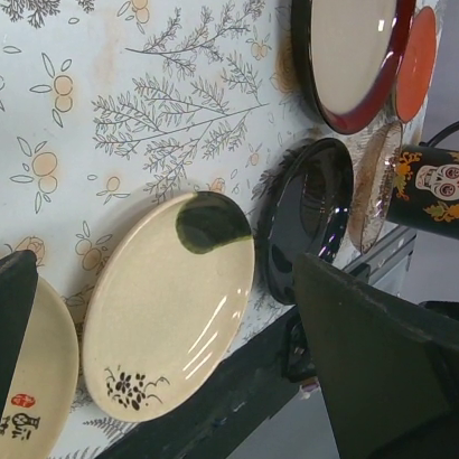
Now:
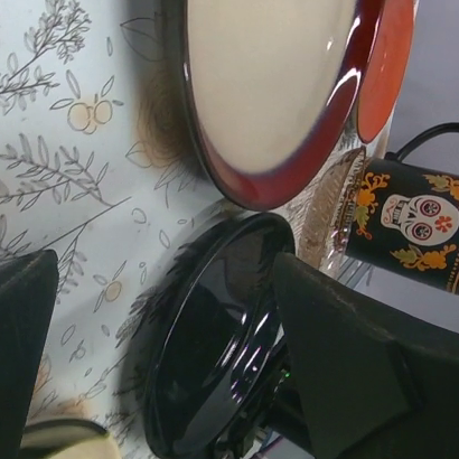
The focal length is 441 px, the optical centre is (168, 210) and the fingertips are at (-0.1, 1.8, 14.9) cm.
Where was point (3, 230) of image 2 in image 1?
[222, 96]
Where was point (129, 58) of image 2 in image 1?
[276, 26]
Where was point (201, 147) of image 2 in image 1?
[312, 81]
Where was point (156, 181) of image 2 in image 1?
[280, 100]
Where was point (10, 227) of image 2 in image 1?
[224, 96]
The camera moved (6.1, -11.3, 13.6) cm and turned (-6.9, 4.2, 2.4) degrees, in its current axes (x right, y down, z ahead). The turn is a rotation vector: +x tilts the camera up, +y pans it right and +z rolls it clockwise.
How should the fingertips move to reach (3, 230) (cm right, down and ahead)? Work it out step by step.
In image 1: (222, 96)
Lens distortion: small
Corrected for the turn = (222, 96) rotated by (6.9, -4.2, -2.4) degrees = (185, 37)
Parallax in y = 37 − 230 = -193 px
Pixels from centre = 37 − 210 = -173 px
Depth = (focal length × move down − pixels from centre × move ahead) / parallax = (441 × (-11.3) − (-173) × 13.6) / (-193) = (-4983.3 − (-2352.8)) / (-193) = -2630.5 / (-193) = 13.6 cm
Right of the camera = (x − centre x) × depth / focal length = (3 − 168) × 13.6 / 441 = -5.1 cm
Down from the camera = (y − centre y) × depth / focal length = (230 − 210) × 13.6 / 441 = 0.6 cm
From the fingertips = (right, down, depth) − fingertips = (-5.1, 0.6, 13.6) − (-0.1, 1.8, 14.9) = (-5.0, -1.2, -1.3) cm
Between the fingers? maybe
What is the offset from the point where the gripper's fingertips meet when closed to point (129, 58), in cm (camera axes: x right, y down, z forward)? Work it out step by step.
In image 1: (276, 26)
Lens distortion: small
Corrected for the turn = (276, 26) rotated by (6.9, -4.2, -2.4) degrees = (238, -41)
Parallax in x = 238 − 129 = 109 px
Pixels from centre = 238 − 168 = 70 px
Depth = (focal length × move right − pixels from centre × move ahead) / parallax = (441 × 6.1 − 70 × 13.6) / 109 = (2690.1 − 952) / 109 = 1738.1 / 109 = 15.9 cm
Right of the camera = (x − centre x) × depth / focal length = (129 − 168) × 15.9 / 441 = -1.4 cm
Down from the camera = (y − centre y) × depth / focal length = (58 − 210) × 15.9 / 441 = -5.5 cm
From the fingertips = (right, down, depth) − fingertips = (-1.4, -5.5, 15.9) − (-0.1, 1.8, 14.9) = (-1.3, -7.3, 1.0) cm
Between the fingers? no
